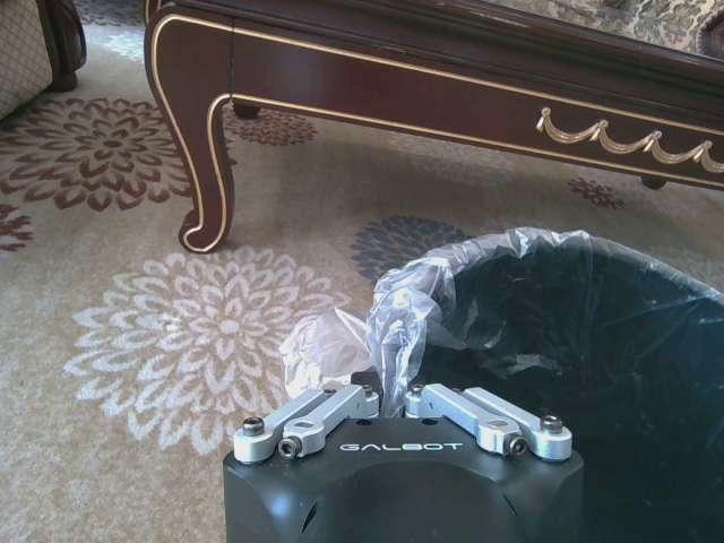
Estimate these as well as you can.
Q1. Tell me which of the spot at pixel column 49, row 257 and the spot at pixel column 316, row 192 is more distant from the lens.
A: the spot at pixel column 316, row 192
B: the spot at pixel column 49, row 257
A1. A

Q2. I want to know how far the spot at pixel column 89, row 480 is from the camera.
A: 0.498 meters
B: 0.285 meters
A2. A

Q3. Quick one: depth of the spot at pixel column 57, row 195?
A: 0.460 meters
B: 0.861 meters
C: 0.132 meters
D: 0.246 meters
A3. B

